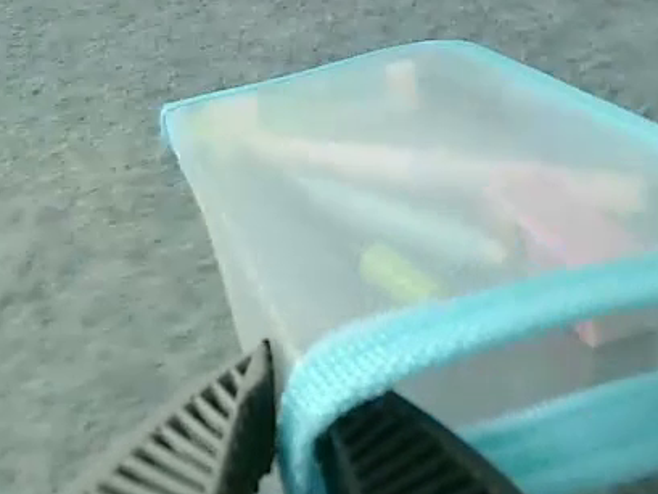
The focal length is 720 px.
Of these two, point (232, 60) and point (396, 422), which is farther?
point (232, 60)

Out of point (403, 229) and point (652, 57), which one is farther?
point (652, 57)

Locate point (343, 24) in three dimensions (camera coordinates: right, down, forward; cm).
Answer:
(0.7, -10.3, 33.7)

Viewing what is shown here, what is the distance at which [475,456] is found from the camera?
9.8 cm

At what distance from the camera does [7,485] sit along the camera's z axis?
8.66 inches

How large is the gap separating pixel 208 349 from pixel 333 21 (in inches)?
7.05

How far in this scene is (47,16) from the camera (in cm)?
39.7

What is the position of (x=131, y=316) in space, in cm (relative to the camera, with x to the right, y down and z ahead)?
(-6.7, 2.4, 25.1)

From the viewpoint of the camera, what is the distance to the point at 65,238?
283 millimetres

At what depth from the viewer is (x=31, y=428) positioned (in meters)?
0.23

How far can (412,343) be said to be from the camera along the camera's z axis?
0.10 m

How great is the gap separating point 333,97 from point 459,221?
87 millimetres

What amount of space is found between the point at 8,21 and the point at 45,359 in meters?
0.24

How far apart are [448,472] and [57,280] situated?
20.9 centimetres

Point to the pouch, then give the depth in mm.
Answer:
(522, 311), 106 mm

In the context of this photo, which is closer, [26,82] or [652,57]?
[652,57]

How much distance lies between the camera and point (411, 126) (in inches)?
9.22

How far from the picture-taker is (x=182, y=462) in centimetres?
9.8
